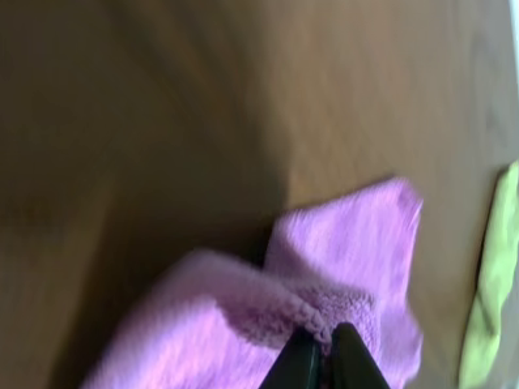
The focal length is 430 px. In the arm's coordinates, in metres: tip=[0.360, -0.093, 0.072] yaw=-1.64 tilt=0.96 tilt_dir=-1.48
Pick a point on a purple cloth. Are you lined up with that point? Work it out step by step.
Purple cloth: at (201, 338)
Where the gripper would land if lowered straight down: (114, 246)
Gap right in the picture ~ 0.019 m
Gap up in the picture ~ -0.040 m
Picture right, in the arm's axes = (cos(yaw), sin(yaw)) = (cos(-1.64), sin(-1.64)) = (-0.069, -0.998)
Picture up, in the arm's axes = (-sin(yaw), cos(yaw)) = (0.998, -0.069)
Move = gap right * picture right + gap up * picture up = 0.019 * (-0.069, -0.998) + (-0.040) * (0.998, -0.069) = (-0.041, -0.016) m
Target = tip + move = (0.360, -0.093) + (-0.041, -0.016) = (0.319, -0.109) m
Distance to move = sqrt((-0.041)**2 + (-0.016)**2) = 0.044 m
Lined up (within 0.02 m)? 0.044 >= 0.02, so no
